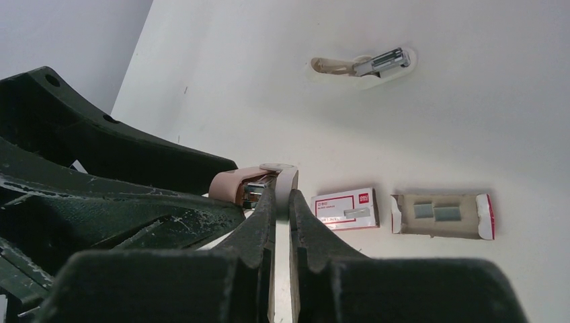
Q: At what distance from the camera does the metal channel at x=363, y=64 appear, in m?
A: 0.305 metres.
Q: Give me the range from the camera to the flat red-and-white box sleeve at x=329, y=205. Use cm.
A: 29.9 centimetres.
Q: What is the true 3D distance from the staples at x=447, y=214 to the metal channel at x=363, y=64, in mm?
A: 169 millimetres.
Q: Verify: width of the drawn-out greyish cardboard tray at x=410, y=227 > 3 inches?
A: No.
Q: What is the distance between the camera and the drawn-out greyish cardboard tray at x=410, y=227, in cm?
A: 26.7 centimetres.
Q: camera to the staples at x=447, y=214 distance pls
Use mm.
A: 253 millimetres.
